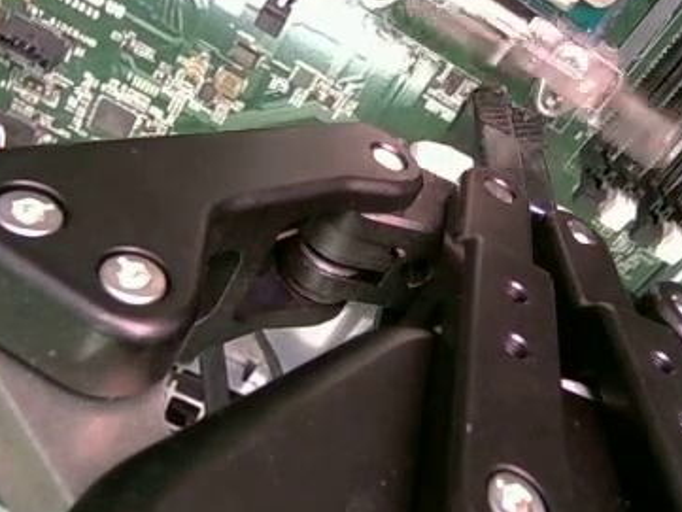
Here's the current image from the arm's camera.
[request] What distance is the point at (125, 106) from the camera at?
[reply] The point at (125, 106) lies at roughly 21.7 cm from the camera.
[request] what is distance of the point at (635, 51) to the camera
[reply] Looking through the camera, the point at (635, 51) is about 18.4 cm away.
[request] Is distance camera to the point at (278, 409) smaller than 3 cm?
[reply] nope
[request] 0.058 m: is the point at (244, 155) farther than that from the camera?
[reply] yep
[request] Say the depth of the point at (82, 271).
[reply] The z-distance from the camera to the point at (82, 271) is 7.1 cm.
